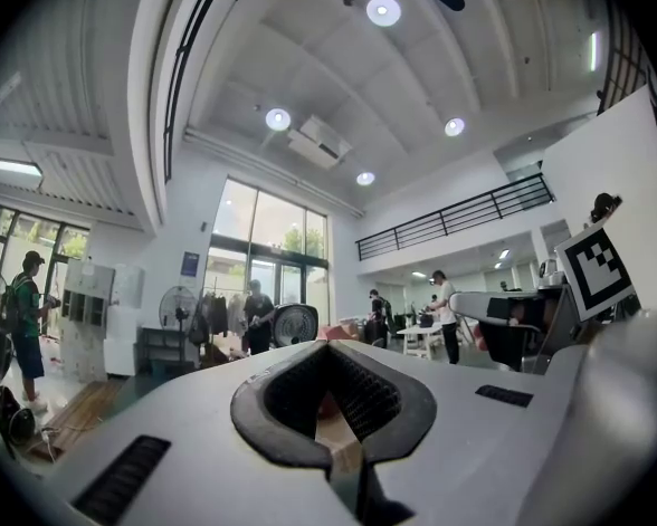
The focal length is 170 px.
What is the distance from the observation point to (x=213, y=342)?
8.403ft

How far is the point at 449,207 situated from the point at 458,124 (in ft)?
7.466

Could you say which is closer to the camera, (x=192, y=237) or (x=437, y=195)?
(x=192, y=237)

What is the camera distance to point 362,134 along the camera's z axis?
4.201 metres

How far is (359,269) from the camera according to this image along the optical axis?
19.987 feet

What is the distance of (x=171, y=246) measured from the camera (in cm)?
245.3

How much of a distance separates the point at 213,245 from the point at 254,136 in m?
3.223

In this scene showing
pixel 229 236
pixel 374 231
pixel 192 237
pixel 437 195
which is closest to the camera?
pixel 192 237

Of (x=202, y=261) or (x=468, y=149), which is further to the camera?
(x=468, y=149)

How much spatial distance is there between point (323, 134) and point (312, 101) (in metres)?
0.924

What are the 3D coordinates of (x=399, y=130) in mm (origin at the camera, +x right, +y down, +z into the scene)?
(2130, -3929, 4015)

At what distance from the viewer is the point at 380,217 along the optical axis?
19.290ft

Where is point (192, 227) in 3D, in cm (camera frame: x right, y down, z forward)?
(-271.5, -70.0, 279.6)

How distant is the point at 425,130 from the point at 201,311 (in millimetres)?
7267

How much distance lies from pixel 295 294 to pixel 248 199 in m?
2.869

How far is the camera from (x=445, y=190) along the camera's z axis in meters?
4.305

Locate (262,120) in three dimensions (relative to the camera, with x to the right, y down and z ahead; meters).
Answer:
(-1.694, -3.667, 3.356)

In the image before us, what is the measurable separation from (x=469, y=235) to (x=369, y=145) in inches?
154.04

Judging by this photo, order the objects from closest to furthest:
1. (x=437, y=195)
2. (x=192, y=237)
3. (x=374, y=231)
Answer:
(x=192, y=237)
(x=437, y=195)
(x=374, y=231)

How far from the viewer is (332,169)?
5.310m

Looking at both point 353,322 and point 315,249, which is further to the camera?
point 315,249

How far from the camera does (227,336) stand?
9.150ft

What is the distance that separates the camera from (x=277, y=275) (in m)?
4.290
